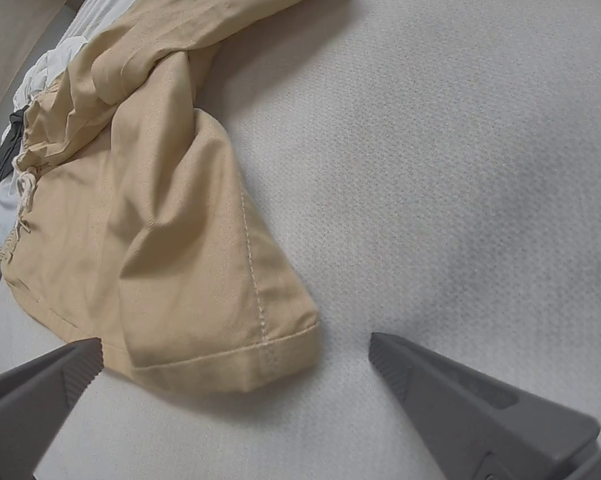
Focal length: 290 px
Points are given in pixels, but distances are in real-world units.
The distance separating the point at (184, 427) and the point at (185, 195) is roughly 9.7 cm.
The distance separating the point at (108, 45) and the point at (105, 53) is roughly 2.0 cm.
The distance separating the point at (162, 91) and the point at (391, 227) is roughly 10.9 cm.
